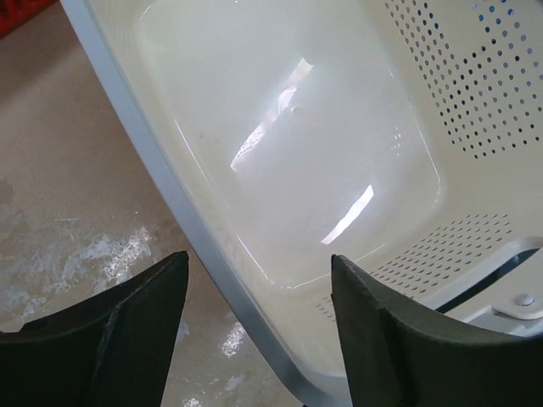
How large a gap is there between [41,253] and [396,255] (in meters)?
0.326

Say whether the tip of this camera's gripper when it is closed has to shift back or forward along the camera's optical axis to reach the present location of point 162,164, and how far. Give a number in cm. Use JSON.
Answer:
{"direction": "back", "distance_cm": 1.8}

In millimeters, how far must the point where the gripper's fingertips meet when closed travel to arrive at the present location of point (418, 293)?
162

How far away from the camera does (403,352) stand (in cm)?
6.7

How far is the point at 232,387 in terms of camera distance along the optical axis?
30.2 centimetres

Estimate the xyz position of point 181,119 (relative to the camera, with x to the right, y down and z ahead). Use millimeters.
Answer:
(-97, -88, 338)

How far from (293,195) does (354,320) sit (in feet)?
0.827

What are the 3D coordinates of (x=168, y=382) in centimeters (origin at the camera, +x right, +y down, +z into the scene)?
(-9.5, 15.4, 28.6)

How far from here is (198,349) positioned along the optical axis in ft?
0.985

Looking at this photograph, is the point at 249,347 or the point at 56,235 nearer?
the point at 56,235

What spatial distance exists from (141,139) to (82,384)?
0.090 meters

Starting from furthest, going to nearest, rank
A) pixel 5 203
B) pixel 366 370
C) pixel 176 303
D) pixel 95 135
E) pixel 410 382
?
pixel 95 135, pixel 5 203, pixel 176 303, pixel 366 370, pixel 410 382

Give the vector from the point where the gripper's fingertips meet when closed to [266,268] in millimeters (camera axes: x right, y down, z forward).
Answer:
(-2, 39, 189)

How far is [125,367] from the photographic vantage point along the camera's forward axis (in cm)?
8.4

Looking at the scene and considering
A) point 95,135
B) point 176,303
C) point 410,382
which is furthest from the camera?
point 95,135

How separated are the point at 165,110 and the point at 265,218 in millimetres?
148

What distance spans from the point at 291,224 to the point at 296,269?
47 mm

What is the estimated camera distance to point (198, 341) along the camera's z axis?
302mm

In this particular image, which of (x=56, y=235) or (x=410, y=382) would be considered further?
(x=56, y=235)

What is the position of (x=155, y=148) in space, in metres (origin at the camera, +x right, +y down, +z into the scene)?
(-0.048, -0.023, 0.130)

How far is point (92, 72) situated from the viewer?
0.326 metres

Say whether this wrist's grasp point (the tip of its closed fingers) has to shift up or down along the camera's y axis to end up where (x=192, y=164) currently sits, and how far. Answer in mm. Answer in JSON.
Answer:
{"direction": "up", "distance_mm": 66}

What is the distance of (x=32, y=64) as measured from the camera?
30.9 centimetres

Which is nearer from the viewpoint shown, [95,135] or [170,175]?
[170,175]

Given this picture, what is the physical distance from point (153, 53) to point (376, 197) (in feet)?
0.917

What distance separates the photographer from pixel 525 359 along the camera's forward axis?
0.039m

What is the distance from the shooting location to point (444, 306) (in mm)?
228
